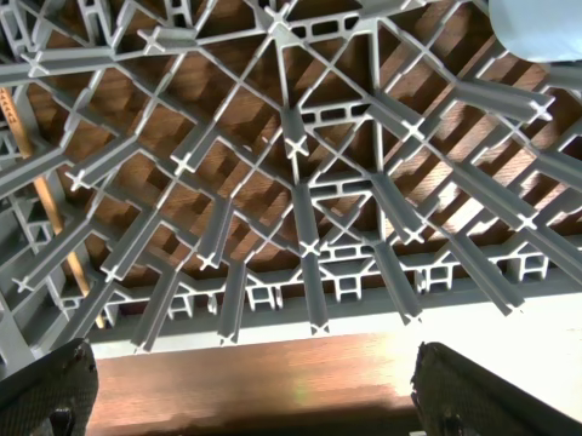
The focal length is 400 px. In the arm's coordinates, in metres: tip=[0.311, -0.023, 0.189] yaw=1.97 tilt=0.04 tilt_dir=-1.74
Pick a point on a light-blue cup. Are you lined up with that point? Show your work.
Light-blue cup: pixel (575, 18)
Spot straight below the gripper: (267, 158)
Gap right in the image ~ 0.127 m
Gap up in the image ~ 0.081 m
Image right, in the arm's axes = (cos(yaw), sin(yaw)) = (cos(1.97), sin(1.97)) = (-0.389, 0.921)
Image up, in the arm's axes = (-sin(yaw), cos(yaw)) = (-0.921, -0.389)
Move = gap right * image right + gap up * image up = 0.127 * (-0.389, 0.921) + 0.081 * (-0.921, -0.389) = (-0.124, 0.085) m
Target = tip + move = (0.311, -0.023) + (-0.124, 0.085) = (0.187, 0.062) m
Distance to move = sqrt((-0.124)**2 + 0.085**2) = 0.150 m
Lined up (within 0.02 m)? 0.150 >= 0.02, so no
